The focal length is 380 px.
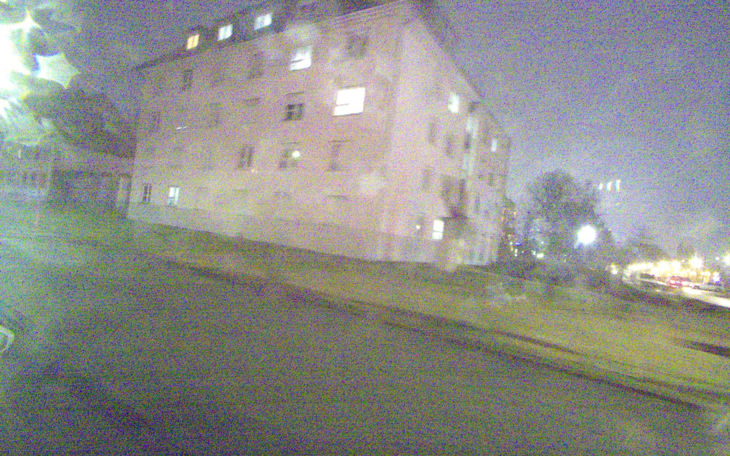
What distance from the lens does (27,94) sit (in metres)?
16.3

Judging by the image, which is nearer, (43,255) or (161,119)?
(43,255)

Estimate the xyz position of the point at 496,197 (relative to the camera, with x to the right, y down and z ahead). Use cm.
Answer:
(1194, -366, 3448)

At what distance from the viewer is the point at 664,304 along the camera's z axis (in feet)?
62.0

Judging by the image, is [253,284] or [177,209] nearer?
[253,284]

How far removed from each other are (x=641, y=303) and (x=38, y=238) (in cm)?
2536

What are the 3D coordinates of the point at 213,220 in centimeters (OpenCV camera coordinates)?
(-991, -108, 2422)

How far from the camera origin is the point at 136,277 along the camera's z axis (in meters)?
8.00

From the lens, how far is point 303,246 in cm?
1980

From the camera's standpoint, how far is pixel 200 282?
832 cm

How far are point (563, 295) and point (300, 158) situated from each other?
14.2 metres

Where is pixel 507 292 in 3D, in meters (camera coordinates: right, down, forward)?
(4.89, 1.82, 13.09)

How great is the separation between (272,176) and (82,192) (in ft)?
111

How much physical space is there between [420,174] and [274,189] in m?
8.31

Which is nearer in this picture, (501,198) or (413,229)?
(413,229)

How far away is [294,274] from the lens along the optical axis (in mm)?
9882

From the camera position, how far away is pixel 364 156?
18.1 m

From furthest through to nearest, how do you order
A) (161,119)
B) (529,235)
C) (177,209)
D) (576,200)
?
1. (529,235)
2. (576,200)
3. (161,119)
4. (177,209)

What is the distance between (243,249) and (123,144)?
40547 mm

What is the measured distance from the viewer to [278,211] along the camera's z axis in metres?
21.1

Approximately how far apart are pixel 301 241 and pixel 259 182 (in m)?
4.84

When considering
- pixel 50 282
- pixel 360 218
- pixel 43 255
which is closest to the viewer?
pixel 50 282

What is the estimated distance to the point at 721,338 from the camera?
30.9 feet
